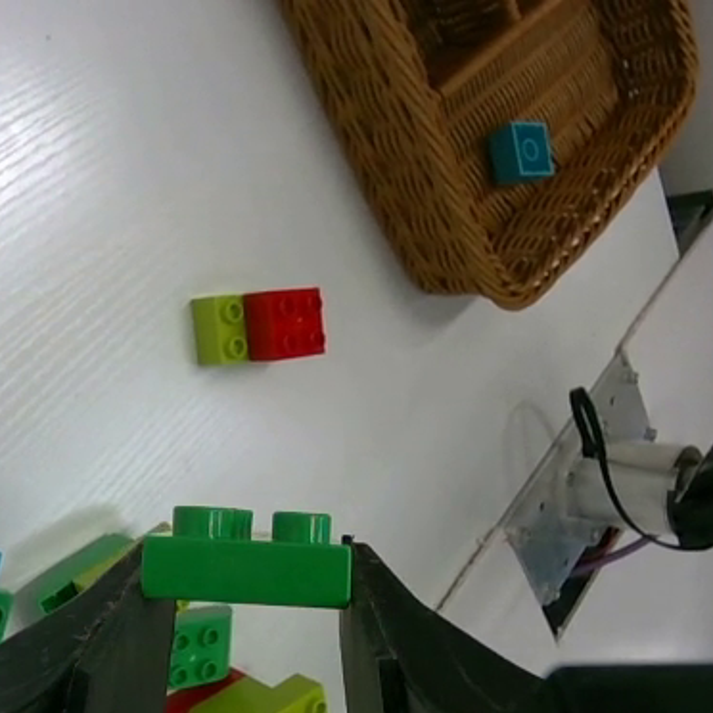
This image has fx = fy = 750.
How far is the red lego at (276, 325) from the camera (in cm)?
35.4
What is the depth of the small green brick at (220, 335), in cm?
34.1
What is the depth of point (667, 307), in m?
0.646
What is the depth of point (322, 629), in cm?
42.5
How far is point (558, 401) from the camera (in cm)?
55.7
